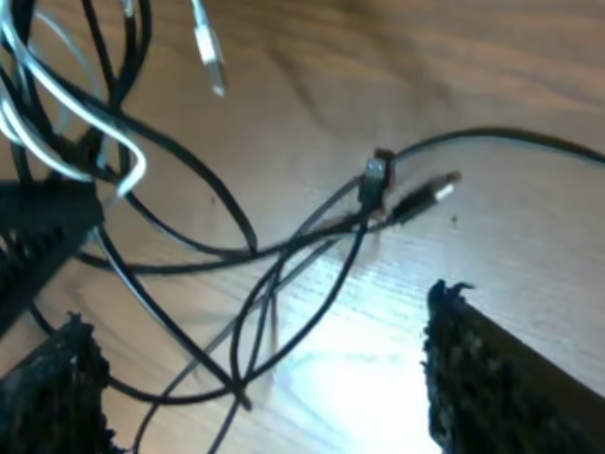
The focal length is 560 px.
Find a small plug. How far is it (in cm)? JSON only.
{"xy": [421, 200], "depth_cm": 35.5}
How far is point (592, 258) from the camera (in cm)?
31.5
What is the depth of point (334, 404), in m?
0.398
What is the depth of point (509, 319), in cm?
33.8
